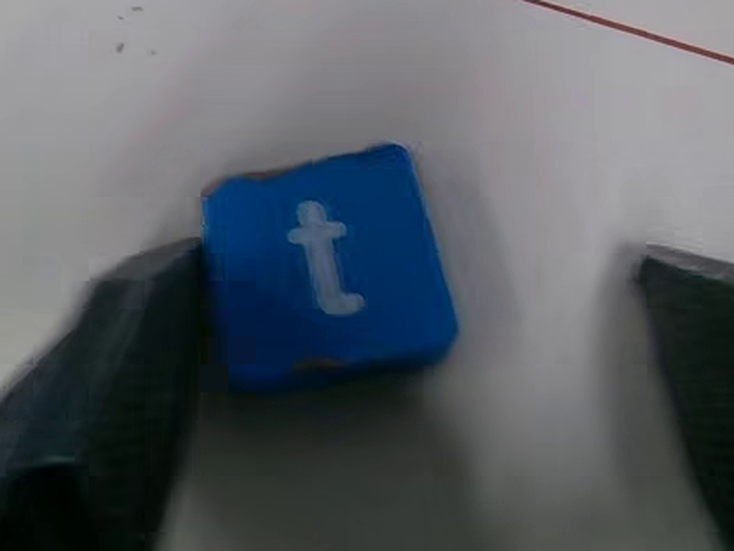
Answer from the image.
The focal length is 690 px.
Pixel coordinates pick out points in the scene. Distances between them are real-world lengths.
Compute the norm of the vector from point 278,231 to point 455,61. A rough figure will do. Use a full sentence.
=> The direct distance between point 278,231 and point 455,61 works out to 51 mm.
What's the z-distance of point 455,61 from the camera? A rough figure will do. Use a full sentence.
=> From the viewpoint of this photo, point 455,61 is 123 mm away.
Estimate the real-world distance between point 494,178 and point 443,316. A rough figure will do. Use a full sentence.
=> The segment joining point 494,178 and point 443,316 has a length of 32 mm.
